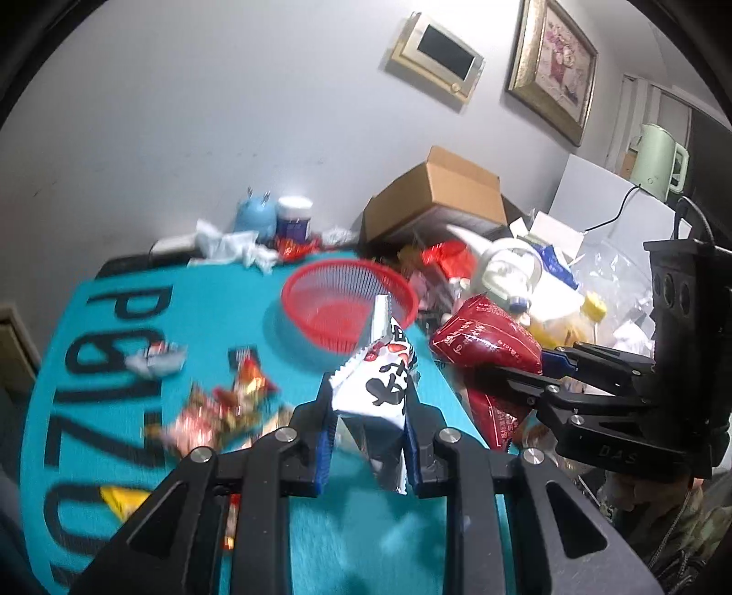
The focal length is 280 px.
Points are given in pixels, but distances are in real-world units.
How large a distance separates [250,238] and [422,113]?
18.91 inches

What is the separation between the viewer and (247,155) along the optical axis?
458 millimetres

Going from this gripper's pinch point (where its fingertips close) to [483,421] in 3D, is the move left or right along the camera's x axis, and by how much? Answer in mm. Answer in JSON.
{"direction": "right", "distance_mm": 66}

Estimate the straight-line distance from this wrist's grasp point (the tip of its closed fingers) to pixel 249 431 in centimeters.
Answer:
17.2

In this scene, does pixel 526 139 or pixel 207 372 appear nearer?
pixel 207 372

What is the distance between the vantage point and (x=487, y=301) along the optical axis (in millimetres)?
176

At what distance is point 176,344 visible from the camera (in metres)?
0.303

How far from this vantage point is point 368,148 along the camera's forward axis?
550 millimetres

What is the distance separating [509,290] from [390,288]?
184mm

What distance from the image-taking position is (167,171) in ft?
1.305

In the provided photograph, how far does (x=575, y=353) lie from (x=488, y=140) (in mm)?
733

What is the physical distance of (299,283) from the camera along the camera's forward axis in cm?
39.3

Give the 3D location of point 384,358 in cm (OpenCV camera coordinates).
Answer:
(0.8, 1.9, 10.7)

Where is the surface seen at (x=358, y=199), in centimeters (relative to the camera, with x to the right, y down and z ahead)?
(-1.3, -25.6, 62.3)

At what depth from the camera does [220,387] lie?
0.277 meters

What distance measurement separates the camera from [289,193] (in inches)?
21.53

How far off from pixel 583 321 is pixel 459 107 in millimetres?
606

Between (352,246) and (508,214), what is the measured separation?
387 millimetres

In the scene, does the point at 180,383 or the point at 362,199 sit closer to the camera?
the point at 180,383

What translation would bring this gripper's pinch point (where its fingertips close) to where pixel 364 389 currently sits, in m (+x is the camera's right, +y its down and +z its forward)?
(0.000, -0.008, -0.038)

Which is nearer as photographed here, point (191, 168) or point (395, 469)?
point (395, 469)

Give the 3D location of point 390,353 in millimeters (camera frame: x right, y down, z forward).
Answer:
(10, 17, 110)

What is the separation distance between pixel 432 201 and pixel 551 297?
25.0 cm

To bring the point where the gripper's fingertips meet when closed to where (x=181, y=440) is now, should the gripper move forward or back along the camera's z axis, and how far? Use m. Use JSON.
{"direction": "forward", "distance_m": 0.043}

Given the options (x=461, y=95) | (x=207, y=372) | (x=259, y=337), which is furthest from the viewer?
(x=461, y=95)

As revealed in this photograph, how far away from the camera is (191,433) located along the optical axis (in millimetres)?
182

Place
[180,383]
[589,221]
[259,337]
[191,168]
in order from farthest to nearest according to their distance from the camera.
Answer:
[589,221] > [191,168] > [259,337] > [180,383]
